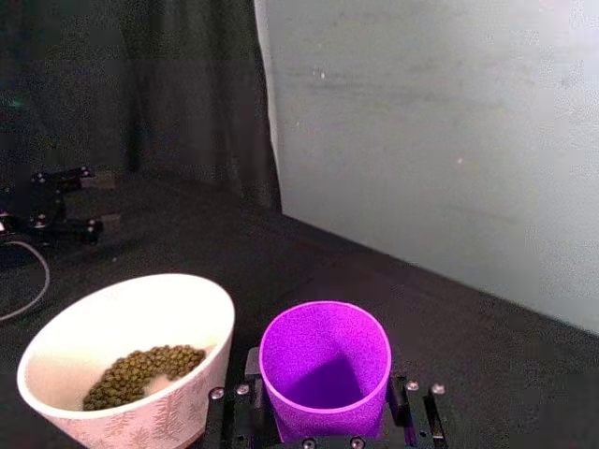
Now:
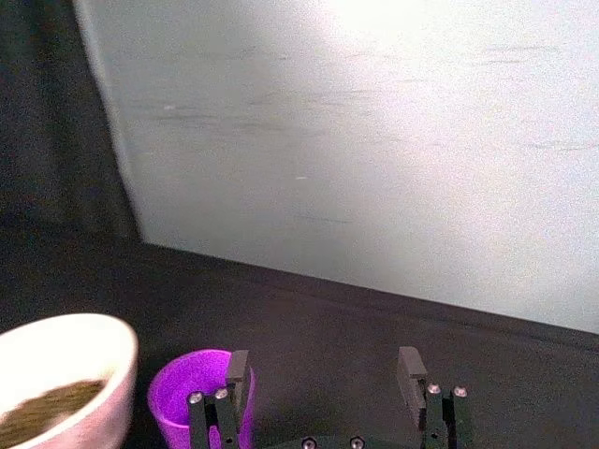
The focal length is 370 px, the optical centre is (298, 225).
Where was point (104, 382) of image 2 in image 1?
[204, 353]
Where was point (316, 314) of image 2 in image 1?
[456, 333]
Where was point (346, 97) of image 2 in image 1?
[540, 60]
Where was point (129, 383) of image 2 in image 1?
[221, 364]
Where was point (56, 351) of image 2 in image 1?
[167, 310]
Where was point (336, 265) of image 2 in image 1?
[488, 270]
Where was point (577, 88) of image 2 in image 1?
out of view
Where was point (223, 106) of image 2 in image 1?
[378, 73]
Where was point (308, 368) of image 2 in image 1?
hidden
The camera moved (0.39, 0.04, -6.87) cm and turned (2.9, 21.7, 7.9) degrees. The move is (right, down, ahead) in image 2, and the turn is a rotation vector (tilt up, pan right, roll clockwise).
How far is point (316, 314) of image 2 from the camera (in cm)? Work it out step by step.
In image 1: (456, 333)
Lens distortion: small
Corrected for the turn = (456, 333) rotated by (-2.9, -21.7, -7.9) degrees = (322, 331)
Disparity in y = 331 - 314 = 17 px
Pixels from centre = 331 - 225 = 106 px
Depth = (focal length · move down - pixels from centre · move ahead) / disparity = (370 · 0.04 - 106 · (-6.87)) / 17 = (14.8 - (-728.22)) / 17 = 743.02 / 17 = 43.7 cm
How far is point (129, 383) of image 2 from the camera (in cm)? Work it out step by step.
In image 1: (221, 364)
Lens distortion: small
Corrected for the turn = (221, 364) rotated by (-2.9, -21.7, -7.9) degrees = (77, 433)
Disparity in x = 77 - 129 = -52 px
Pixels from centre = 77 - 298 = -221 px
Depth = (focal length · move right - pixels from centre · move ahead) / disparity = (370 · 0.39 - (-221) · (-6.87)) / (-52) = (144.3 - 1518.27) / (-52) = -1373.97 / (-52) = 26.4 cm
